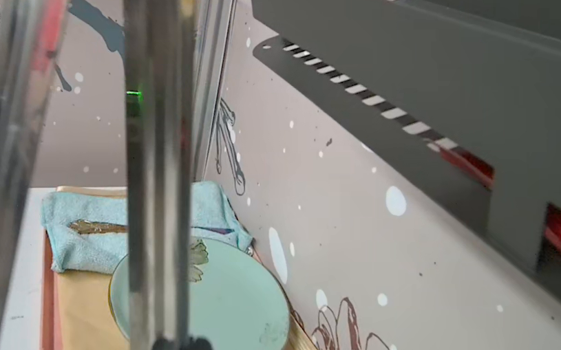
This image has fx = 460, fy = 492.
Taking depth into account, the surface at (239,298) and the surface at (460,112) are 45 centimeters apart.
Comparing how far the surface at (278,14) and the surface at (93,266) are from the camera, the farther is the surface at (93,266).
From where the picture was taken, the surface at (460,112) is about 15 centimeters away.
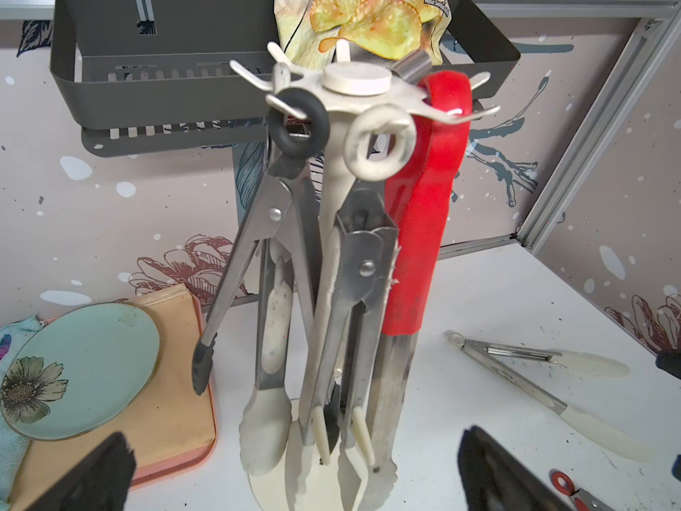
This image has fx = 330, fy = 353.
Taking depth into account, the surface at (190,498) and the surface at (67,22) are 45 centimeters apart.
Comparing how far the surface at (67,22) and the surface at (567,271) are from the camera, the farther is the surface at (567,271).
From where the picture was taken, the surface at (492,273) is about 70 centimeters away.
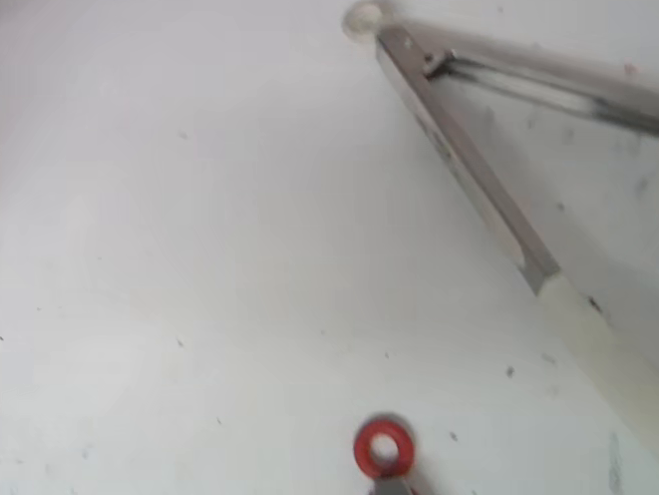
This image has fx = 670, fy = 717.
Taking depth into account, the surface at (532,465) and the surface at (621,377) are 4 centimeters apart.
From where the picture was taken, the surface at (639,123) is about 32 centimeters away.
